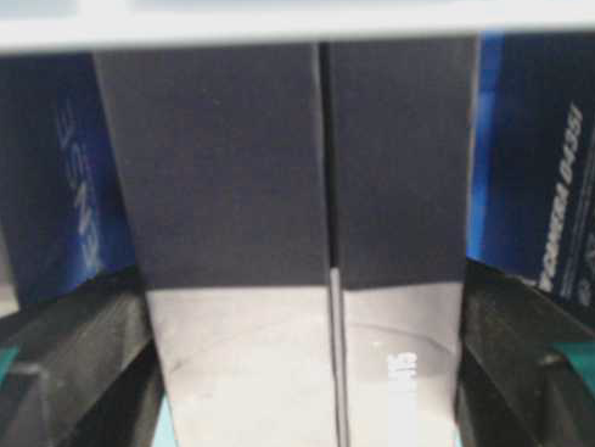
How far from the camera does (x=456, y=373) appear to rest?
0.456 ft

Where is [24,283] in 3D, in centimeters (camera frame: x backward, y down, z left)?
(-12.8, 1.0, 4.5)

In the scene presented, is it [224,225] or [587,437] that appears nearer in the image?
[587,437]

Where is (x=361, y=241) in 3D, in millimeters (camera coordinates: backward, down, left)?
(-126, 3, -10)

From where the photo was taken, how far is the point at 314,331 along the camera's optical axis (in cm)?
13.4

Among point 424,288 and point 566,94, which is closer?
point 424,288

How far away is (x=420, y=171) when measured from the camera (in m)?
0.120

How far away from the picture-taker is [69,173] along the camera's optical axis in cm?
15.8

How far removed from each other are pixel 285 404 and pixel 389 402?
1.9cm

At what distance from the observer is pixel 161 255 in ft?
0.414

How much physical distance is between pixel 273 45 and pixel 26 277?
0.187ft

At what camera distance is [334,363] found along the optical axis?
137 millimetres

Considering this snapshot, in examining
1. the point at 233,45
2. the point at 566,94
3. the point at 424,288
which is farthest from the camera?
the point at 566,94

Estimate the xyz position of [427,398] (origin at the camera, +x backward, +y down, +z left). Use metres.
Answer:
(-0.141, 0.032, -0.024)

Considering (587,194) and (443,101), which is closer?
(443,101)

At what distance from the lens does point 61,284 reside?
5.83 inches

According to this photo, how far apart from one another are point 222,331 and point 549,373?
0.058 meters

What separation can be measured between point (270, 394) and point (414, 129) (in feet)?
0.182

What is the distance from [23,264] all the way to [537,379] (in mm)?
82

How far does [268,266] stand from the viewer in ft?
0.419

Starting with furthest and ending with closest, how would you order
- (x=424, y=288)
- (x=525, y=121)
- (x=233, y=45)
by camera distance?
(x=525, y=121) → (x=424, y=288) → (x=233, y=45)

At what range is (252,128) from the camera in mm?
116
